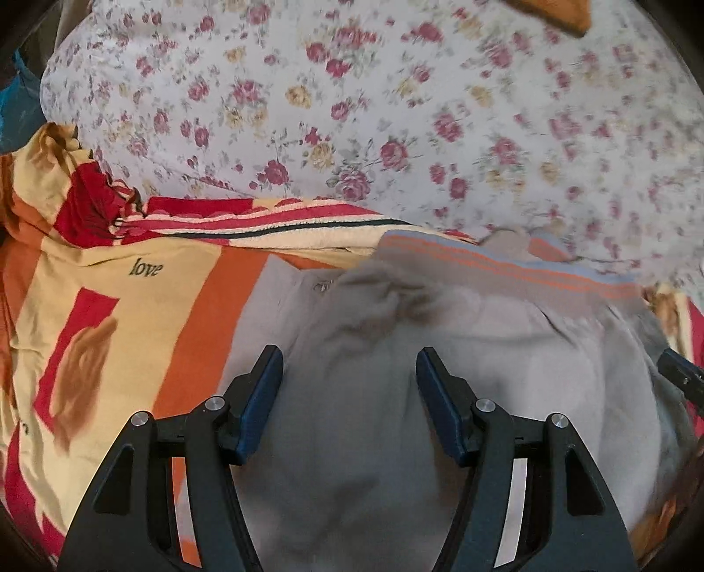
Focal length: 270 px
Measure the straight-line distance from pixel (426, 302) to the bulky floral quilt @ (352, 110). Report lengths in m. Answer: 0.18 m
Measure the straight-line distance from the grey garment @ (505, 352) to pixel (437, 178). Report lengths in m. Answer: 0.17 m
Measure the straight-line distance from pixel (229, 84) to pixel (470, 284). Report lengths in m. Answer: 0.29 m
